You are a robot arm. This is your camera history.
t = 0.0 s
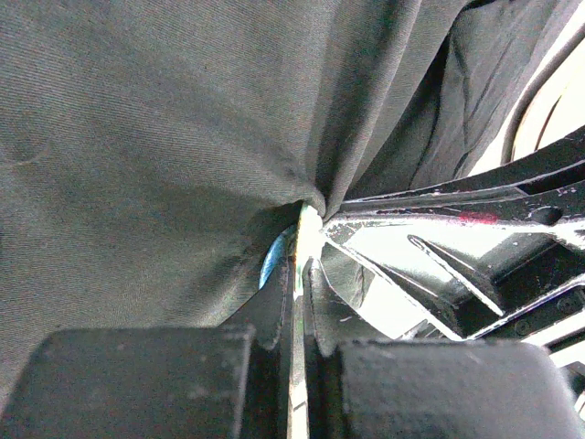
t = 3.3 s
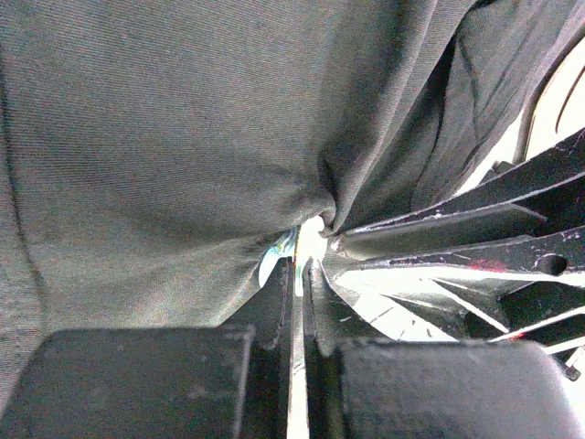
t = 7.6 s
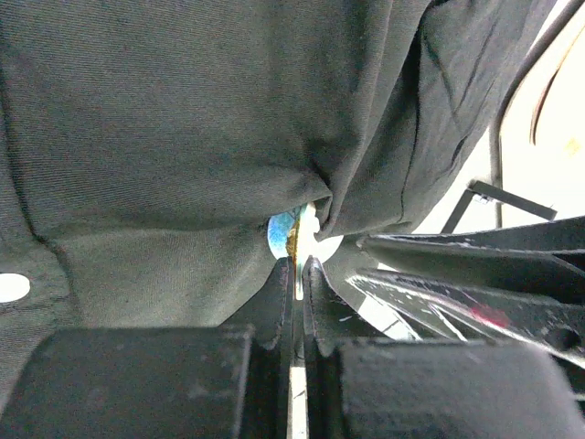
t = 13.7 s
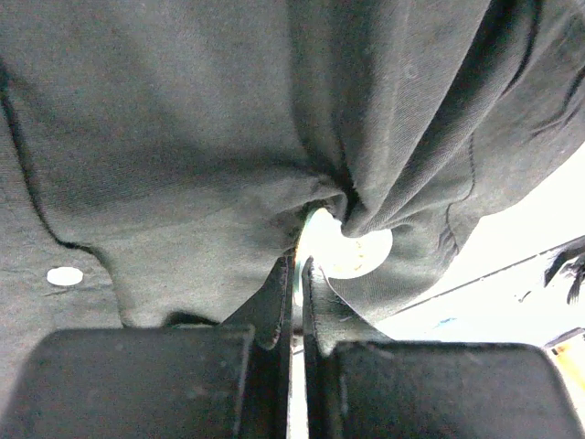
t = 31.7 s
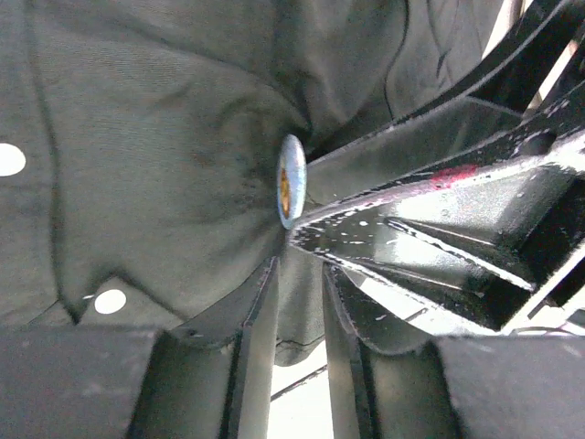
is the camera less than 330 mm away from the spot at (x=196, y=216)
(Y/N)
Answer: Y
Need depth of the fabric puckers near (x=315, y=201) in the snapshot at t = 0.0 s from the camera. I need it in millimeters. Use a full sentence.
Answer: From the lens, the fabric puckers near (x=315, y=201) in the snapshot at t = 0.0 s is about 145 mm away.
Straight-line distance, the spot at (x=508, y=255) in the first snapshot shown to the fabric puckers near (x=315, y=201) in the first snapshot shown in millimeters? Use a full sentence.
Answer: Between the spot at (x=508, y=255) in the first snapshot shown and the fabric puckers near (x=315, y=201) in the first snapshot shown, the distance is 79 mm.
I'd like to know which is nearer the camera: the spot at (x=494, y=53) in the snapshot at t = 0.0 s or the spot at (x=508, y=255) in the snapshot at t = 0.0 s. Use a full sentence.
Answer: Comparing the spot at (x=494, y=53) in the snapshot at t = 0.0 s and the spot at (x=508, y=255) in the snapshot at t = 0.0 s, the smaller distance from the camera belongs to the spot at (x=508, y=255) in the snapshot at t = 0.0 s.
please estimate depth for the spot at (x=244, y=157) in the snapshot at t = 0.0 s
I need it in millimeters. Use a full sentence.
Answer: Looking through the camera, the spot at (x=244, y=157) in the snapshot at t = 0.0 s is about 123 mm away.
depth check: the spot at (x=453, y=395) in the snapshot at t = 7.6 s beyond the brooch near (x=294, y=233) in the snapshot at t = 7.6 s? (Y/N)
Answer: N
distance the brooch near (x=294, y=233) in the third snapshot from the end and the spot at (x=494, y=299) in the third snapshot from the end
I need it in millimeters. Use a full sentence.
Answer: The brooch near (x=294, y=233) in the third snapshot from the end and the spot at (x=494, y=299) in the third snapshot from the end sit about 80 mm from each other.
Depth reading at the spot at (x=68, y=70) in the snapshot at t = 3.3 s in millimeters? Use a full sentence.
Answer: The range from the camera to the spot at (x=68, y=70) in the snapshot at t = 3.3 s is 77 mm.
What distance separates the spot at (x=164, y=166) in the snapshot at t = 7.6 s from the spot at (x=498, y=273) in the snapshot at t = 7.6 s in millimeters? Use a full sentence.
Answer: As the crow flies, the spot at (x=164, y=166) in the snapshot at t = 7.6 s to the spot at (x=498, y=273) in the snapshot at t = 7.6 s is 132 mm.
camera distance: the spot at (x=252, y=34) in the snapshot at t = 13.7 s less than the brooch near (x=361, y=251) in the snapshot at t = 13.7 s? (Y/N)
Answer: Y
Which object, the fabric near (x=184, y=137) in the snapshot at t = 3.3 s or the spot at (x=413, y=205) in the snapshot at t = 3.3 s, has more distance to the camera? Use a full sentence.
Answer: Looking at the fabric near (x=184, y=137) in the snapshot at t = 3.3 s and the spot at (x=413, y=205) in the snapshot at t = 3.3 s, the one further back is the spot at (x=413, y=205) in the snapshot at t = 3.3 s.
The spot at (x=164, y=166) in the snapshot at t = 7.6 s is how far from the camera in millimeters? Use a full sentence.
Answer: The camera is separated from the spot at (x=164, y=166) in the snapshot at t = 7.6 s by 122 mm.
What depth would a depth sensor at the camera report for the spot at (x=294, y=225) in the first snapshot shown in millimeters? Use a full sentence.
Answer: Looking through the camera, the spot at (x=294, y=225) in the first snapshot shown is about 155 mm away.
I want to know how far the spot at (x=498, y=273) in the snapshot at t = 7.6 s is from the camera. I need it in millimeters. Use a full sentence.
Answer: The distance between the lens and the spot at (x=498, y=273) in the snapshot at t = 7.6 s is 139 mm.
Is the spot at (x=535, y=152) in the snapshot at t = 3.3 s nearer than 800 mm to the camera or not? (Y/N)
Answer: Y
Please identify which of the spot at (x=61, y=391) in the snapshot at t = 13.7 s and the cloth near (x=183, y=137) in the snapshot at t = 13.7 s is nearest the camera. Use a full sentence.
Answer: Between the spot at (x=61, y=391) in the snapshot at t = 13.7 s and the cloth near (x=183, y=137) in the snapshot at t = 13.7 s, the one that comes first in depth is the spot at (x=61, y=391) in the snapshot at t = 13.7 s.
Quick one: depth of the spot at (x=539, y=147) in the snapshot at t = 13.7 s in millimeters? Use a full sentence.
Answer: The range from the camera to the spot at (x=539, y=147) in the snapshot at t = 13.7 s is 161 mm.
